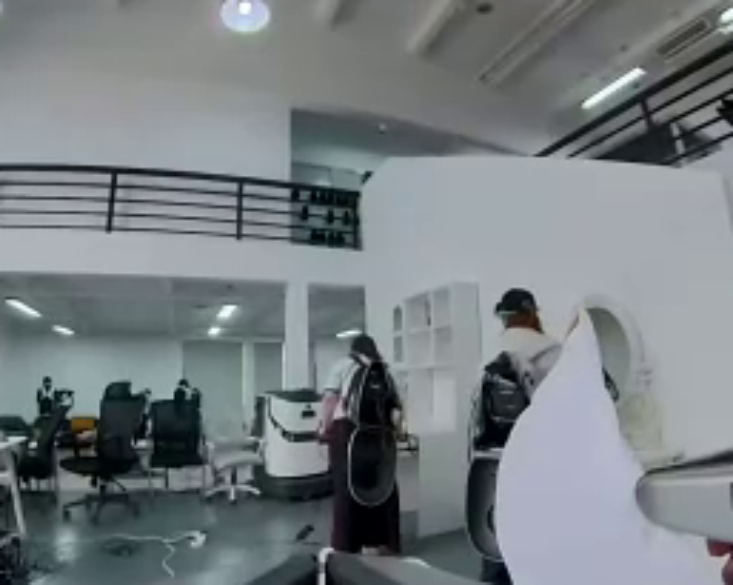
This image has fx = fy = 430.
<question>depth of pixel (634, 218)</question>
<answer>About 2.82 m.</answer>
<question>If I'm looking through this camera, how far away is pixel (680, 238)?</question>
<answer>About 2.51 m.</answer>
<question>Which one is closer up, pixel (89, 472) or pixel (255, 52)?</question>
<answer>Pixel (89, 472).</answer>
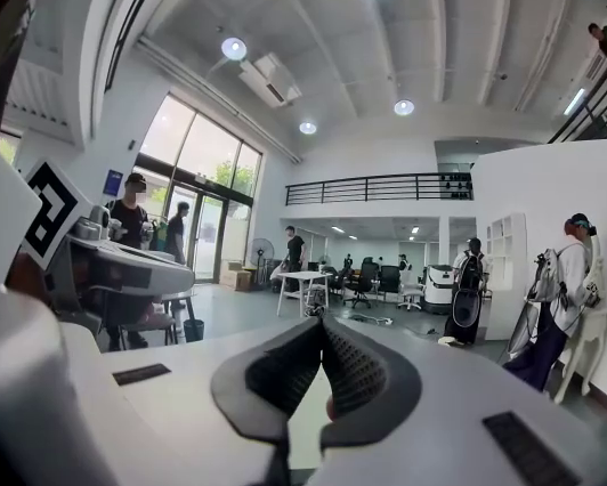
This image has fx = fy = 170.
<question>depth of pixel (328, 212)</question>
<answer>About 6.52 m.</answer>
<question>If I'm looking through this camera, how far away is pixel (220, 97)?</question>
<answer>About 4.24 m.</answer>
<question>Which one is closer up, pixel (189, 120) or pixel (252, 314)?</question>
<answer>Pixel (252, 314).</answer>
